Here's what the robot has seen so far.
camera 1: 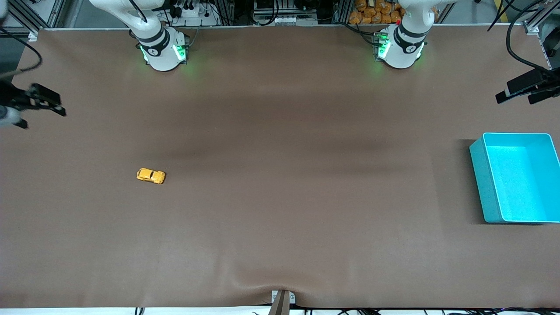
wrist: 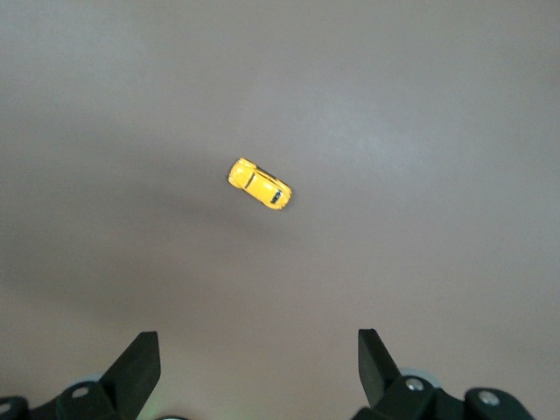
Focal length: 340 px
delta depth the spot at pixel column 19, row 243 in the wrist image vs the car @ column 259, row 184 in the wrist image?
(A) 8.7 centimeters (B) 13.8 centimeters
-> (A)
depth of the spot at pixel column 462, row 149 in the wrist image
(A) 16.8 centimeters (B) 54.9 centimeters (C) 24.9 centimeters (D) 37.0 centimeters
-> (B)
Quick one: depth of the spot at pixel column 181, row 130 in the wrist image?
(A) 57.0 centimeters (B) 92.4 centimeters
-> (A)
